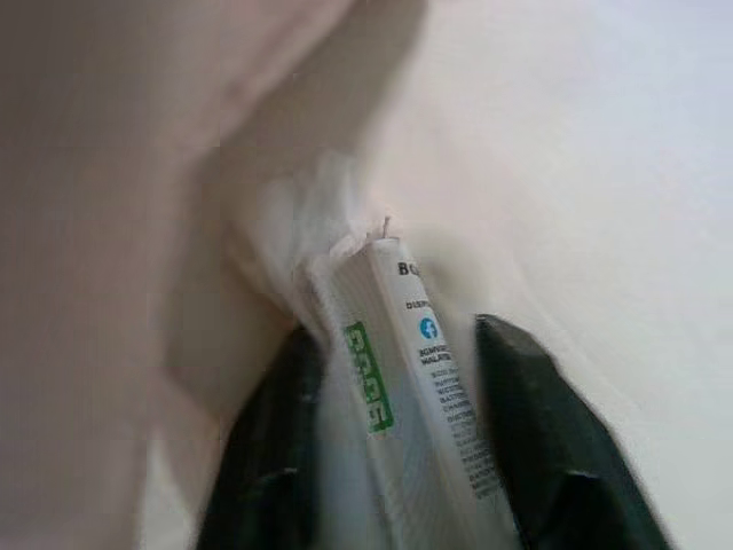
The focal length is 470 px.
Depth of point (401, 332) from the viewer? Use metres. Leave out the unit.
0.090

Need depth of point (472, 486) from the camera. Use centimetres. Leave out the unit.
7.9

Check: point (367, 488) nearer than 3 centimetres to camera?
no

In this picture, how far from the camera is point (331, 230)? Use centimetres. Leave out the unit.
10.5

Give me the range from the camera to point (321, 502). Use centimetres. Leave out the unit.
7.8

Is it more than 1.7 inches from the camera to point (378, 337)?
yes

